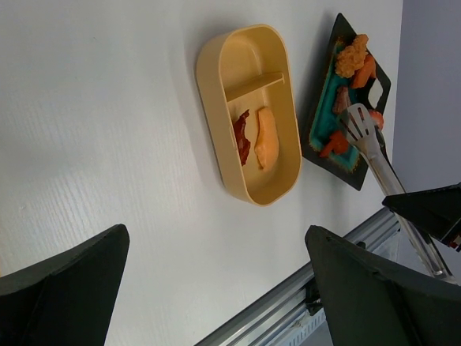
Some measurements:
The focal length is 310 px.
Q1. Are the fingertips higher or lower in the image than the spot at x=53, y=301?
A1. The fingertips are higher in the image.

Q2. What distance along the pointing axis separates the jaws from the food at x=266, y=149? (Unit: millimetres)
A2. In the pointing direction, the distance still to close between the jaws and the food at x=266, y=149 is 206 mm.

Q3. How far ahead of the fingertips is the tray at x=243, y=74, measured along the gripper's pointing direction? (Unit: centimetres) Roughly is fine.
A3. Along the gripper's pointing direction, the tray at x=243, y=74 lies ahead of the fingertips by 25 cm.

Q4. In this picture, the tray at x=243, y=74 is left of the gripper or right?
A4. To center on the tray at x=243, y=74, the arm must translate right.

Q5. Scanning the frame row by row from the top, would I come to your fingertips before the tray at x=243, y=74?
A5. No.

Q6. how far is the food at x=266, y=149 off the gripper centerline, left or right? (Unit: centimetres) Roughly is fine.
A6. Seen from the wrist camera, the food at x=266, y=149 is offset from the fingertips by 5 cm right.

